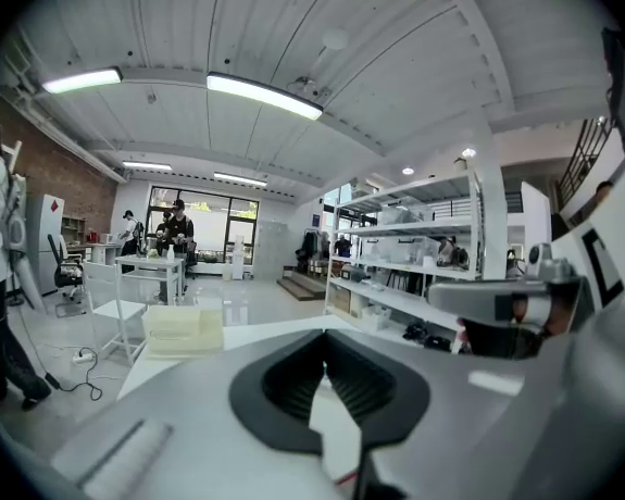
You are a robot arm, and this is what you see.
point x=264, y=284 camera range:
4.40 m
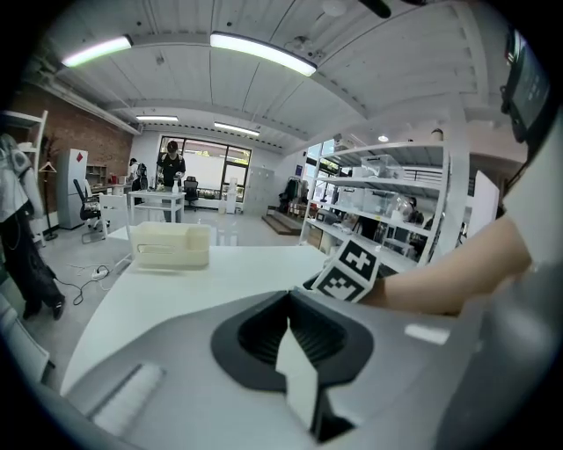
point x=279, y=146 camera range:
4.72 m
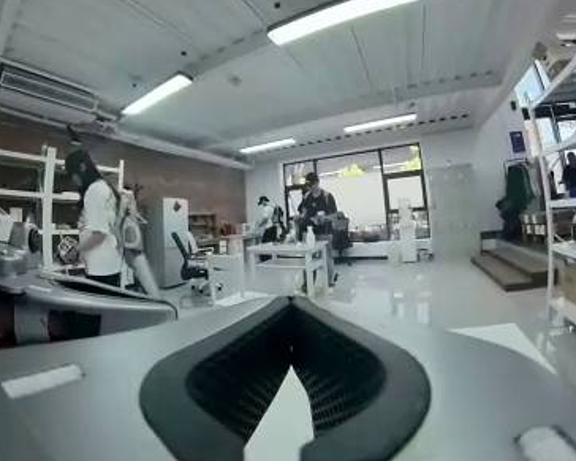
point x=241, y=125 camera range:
4.02 m
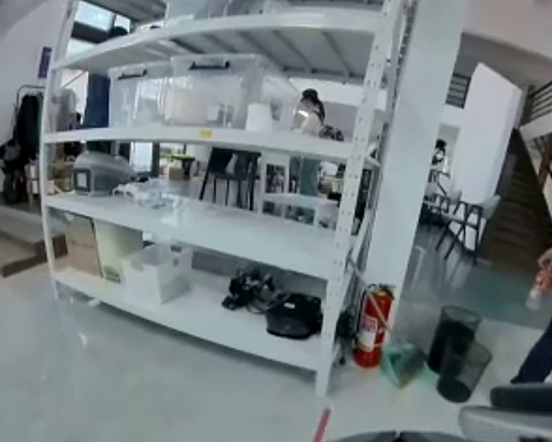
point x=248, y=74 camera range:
1.12 m
